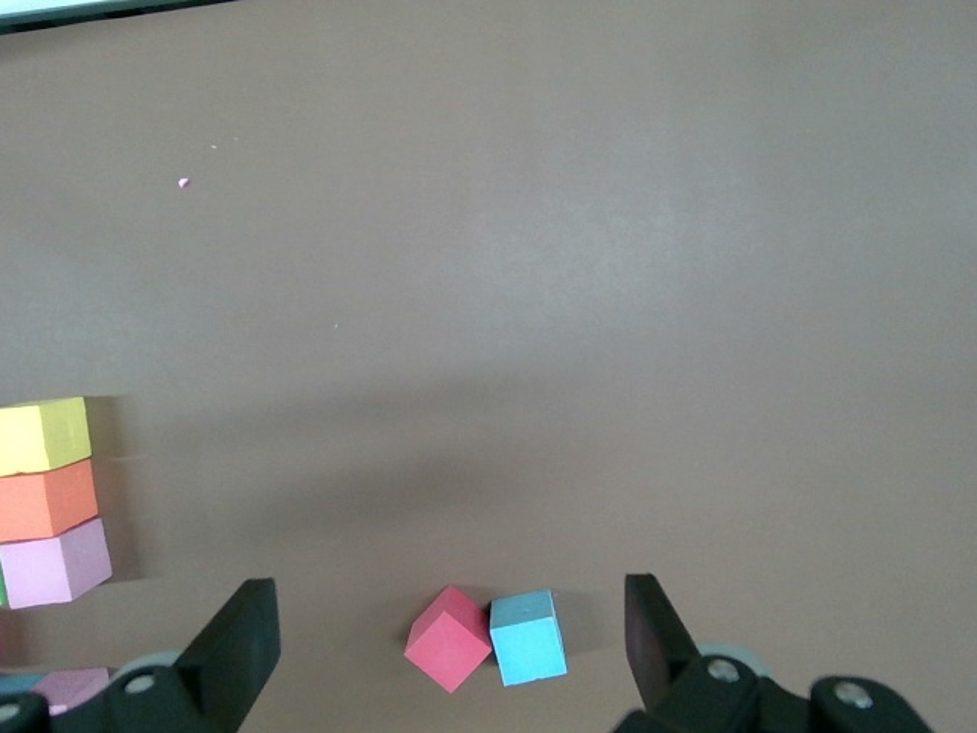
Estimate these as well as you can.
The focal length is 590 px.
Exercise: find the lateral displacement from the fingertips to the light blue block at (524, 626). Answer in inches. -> Should be 1.7 in to the right.
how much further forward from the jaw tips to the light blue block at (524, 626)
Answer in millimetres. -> 364 mm ahead.
